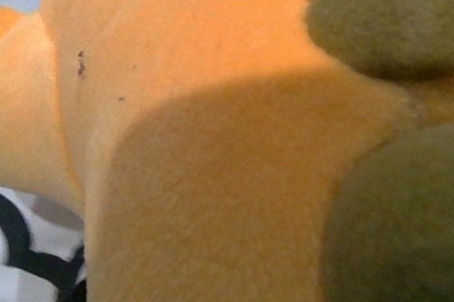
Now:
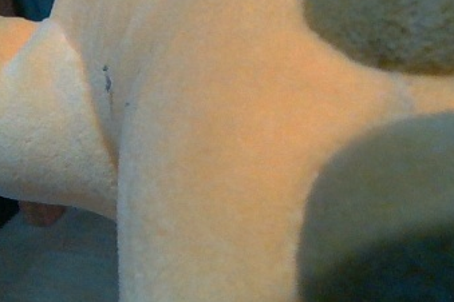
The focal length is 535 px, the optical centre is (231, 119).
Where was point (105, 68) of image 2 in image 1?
moved
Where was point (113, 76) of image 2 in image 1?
moved
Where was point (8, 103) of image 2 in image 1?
moved
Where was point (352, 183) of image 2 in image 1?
moved
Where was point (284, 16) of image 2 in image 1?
moved
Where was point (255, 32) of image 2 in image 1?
moved
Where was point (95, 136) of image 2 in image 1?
moved
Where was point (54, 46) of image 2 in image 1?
moved
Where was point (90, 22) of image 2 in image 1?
moved
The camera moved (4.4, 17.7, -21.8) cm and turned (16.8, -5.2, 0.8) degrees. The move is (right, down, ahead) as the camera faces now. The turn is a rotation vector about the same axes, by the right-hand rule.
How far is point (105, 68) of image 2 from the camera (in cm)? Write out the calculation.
In image 1: it moved, so can't triangulate
Depth ≈ 9.8 cm
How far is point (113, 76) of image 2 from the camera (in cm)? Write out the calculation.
In image 1: it moved, so can't triangulate
Depth ≈ 9.3 cm
